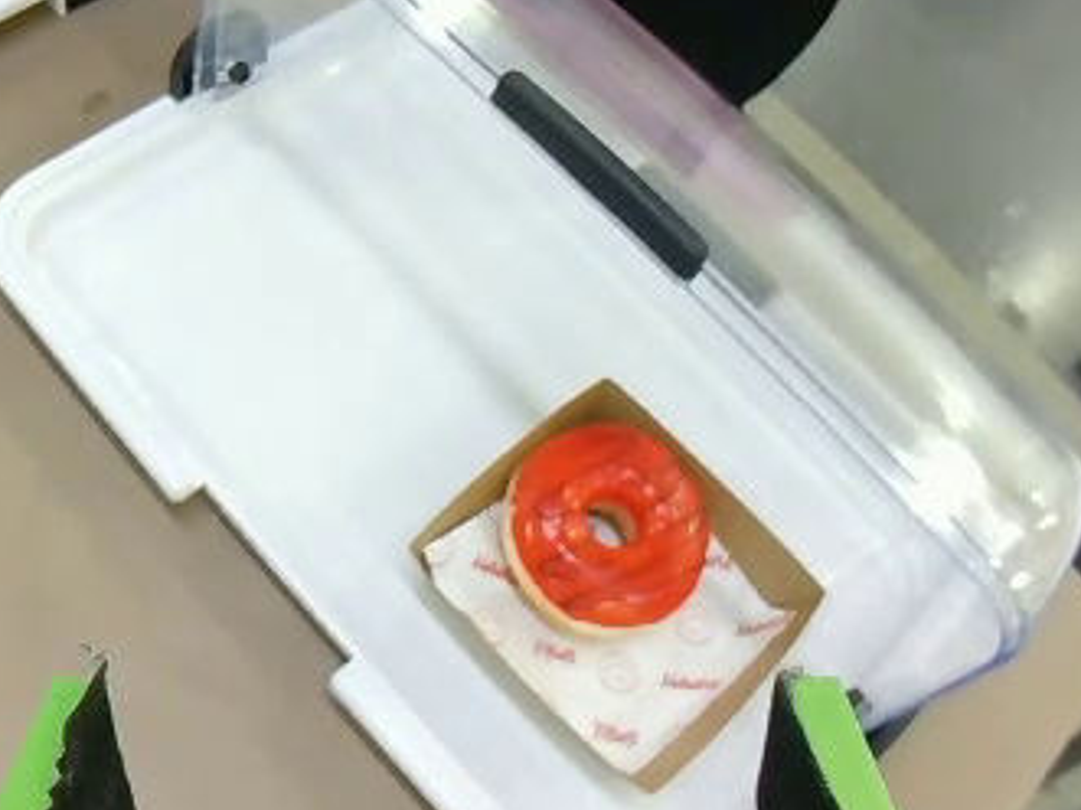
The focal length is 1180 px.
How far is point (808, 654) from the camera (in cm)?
49.7
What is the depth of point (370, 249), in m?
0.578
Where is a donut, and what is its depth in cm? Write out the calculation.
Location: (602, 504)
Endpoints: (572, 429), (638, 628)
Apparent size = √((638 − 572)² + (628 − 429)²) = 210 px
Actual size ≈ 9.1 cm
Depth = focal length × actual size ÷ apparent size = 1180 × 9.1 ÷ 210 = 51.1 cm
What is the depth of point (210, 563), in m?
0.498
